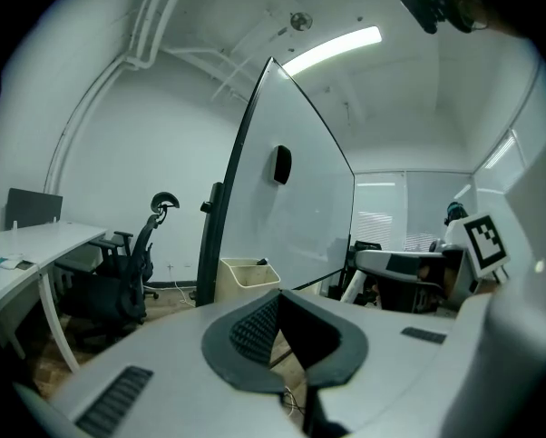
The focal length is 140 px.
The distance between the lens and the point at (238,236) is 33.7 centimeters.
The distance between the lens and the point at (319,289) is 214.1 centimeters.
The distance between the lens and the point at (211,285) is 28.3 centimeters.
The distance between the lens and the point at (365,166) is 224.8 centimeters.
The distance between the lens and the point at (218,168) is 202.0 centimeters.
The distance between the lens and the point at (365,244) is 136.8 centimeters.
